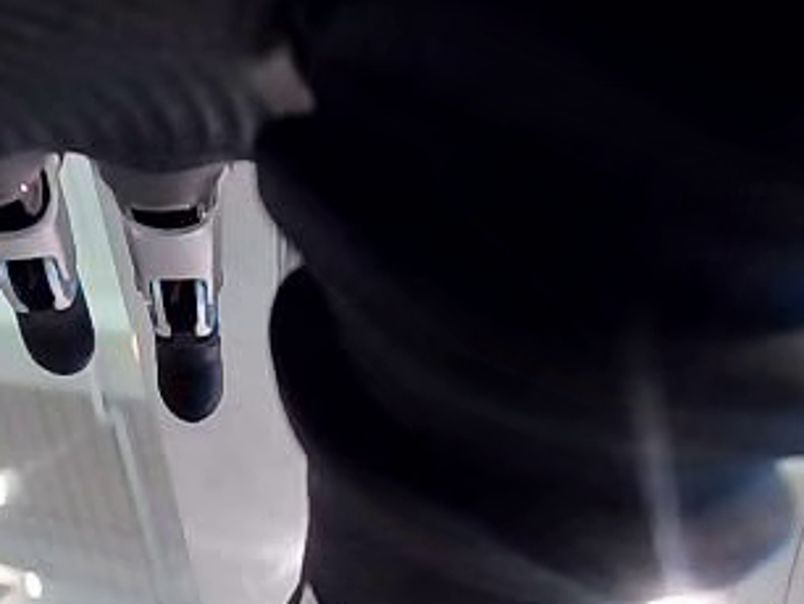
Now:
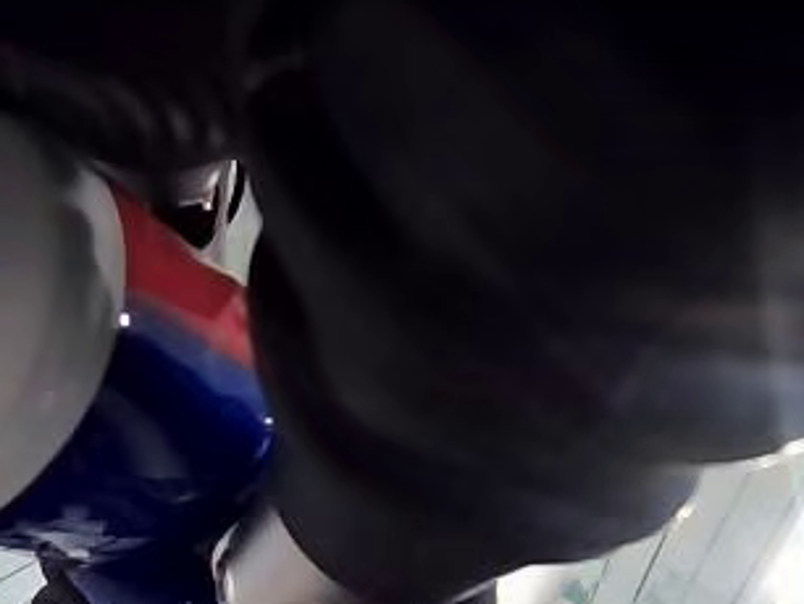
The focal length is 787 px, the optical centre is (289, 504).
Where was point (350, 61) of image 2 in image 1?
on the gripper
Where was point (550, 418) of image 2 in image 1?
on the gripper
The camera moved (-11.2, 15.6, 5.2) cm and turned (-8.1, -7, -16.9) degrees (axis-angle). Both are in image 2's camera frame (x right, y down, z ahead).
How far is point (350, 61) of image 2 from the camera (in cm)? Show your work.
Same point in image 1: it moves with the camera, so can't triangulate
Depth ≈ 5.3 cm
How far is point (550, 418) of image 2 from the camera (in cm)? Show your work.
Same point in image 1: it moves with the camera, so can't triangulate
Depth ≈ 6.1 cm
